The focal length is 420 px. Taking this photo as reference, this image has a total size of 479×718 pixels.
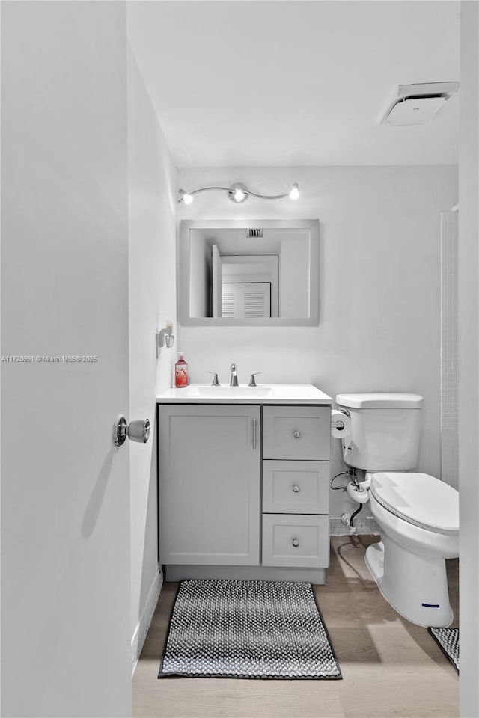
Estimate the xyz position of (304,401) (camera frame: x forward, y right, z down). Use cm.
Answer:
(197, 31, 20)

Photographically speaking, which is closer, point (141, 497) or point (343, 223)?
point (141, 497)

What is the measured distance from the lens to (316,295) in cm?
255

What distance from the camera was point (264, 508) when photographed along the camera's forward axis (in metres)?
2.00

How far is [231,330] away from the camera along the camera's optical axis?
2.59 metres

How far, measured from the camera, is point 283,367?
2594mm

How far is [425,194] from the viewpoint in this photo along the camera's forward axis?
2.54 m

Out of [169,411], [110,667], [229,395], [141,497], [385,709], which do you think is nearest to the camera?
[110,667]

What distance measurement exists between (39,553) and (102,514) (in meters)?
0.22

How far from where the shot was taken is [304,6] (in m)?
1.33

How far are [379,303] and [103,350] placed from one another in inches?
83.7

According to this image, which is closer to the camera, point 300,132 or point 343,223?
point 300,132

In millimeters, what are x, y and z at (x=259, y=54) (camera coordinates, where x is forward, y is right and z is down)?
(1538, 73, -1120)

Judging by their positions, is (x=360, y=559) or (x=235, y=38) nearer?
(x=235, y=38)

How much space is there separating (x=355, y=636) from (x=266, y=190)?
7.67 ft

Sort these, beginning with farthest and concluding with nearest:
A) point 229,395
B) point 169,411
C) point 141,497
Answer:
point 229,395 → point 169,411 → point 141,497

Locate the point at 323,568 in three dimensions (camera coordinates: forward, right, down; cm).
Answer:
(204, 41, 102)

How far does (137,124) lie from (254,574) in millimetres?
2066

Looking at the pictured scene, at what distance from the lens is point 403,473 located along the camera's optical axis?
215 cm

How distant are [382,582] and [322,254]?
1.80 meters

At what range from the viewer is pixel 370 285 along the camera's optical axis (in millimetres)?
2559

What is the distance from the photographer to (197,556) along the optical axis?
199 cm

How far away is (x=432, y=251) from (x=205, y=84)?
1.63 m
